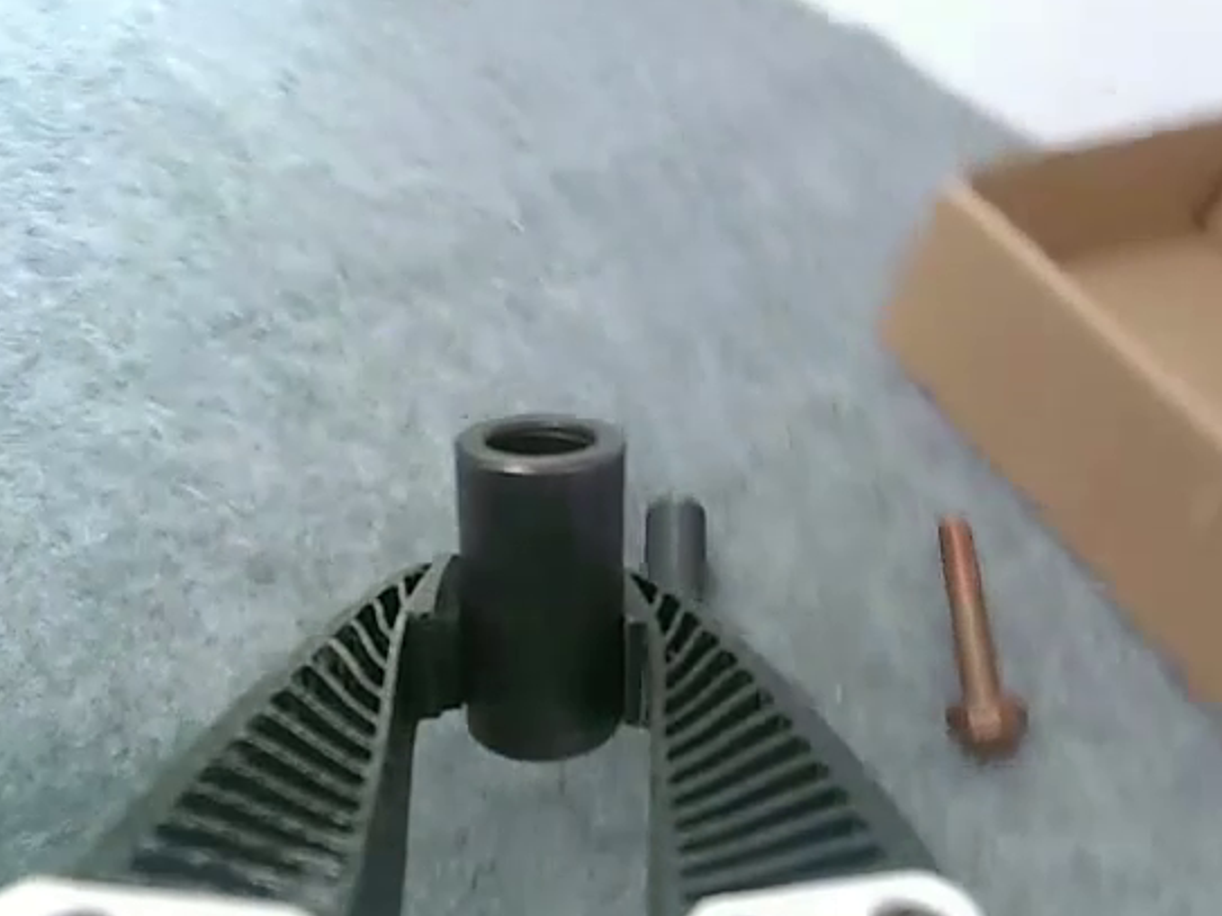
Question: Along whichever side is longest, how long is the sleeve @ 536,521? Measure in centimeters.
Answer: My estimate is 4.3 centimeters.

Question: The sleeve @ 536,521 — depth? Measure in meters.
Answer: Looks like 0.116 meters.

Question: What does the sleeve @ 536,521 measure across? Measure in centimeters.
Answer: 1.9 centimeters, roughly.

